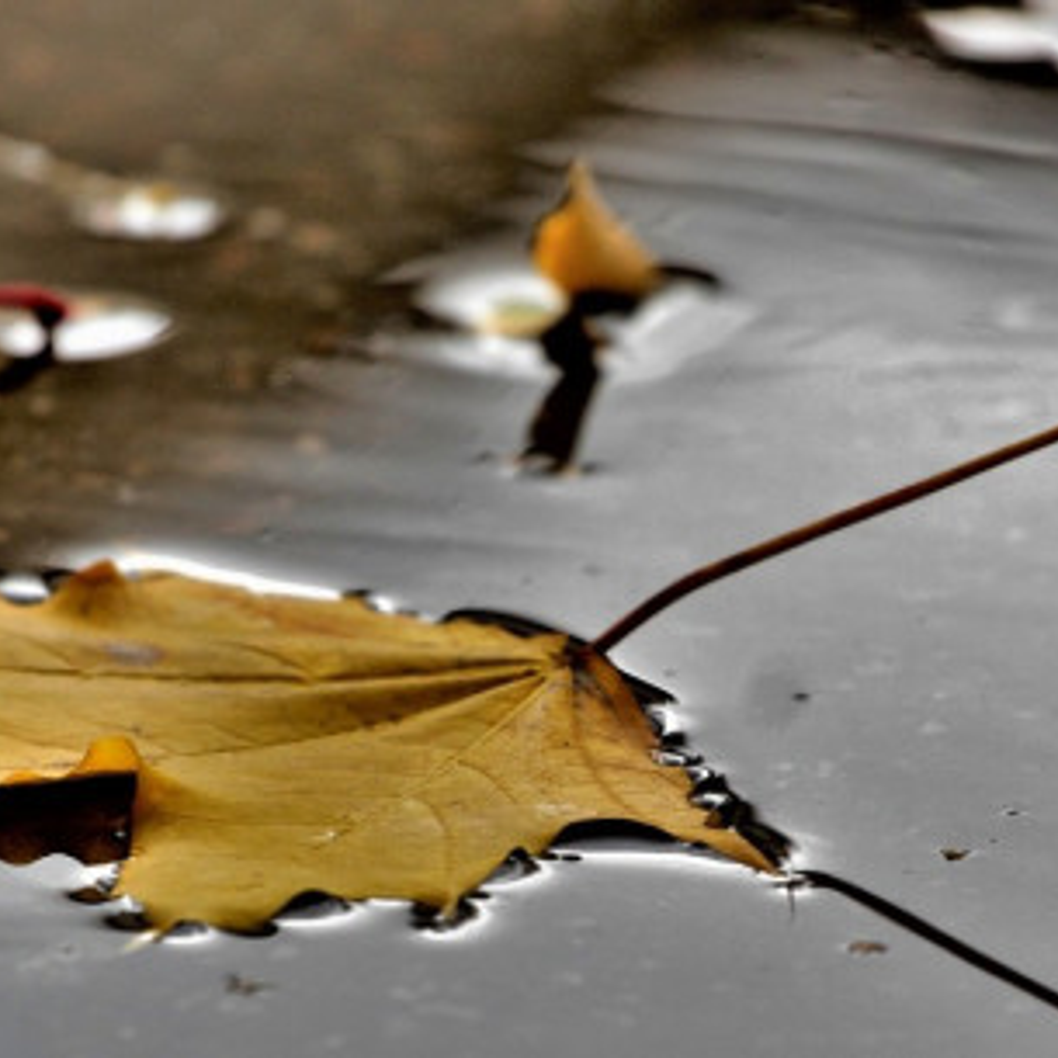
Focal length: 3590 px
Do you know how wide the small brown leaf at 591,244 is? Tell me briefly.
Answer:
It's about 1.5 cm across.
Which sits further from the lens, the small brown leaf at 591,244 or the floating leaf at 189,726? Tell me briefly.
Answer:
The small brown leaf sits farther back.
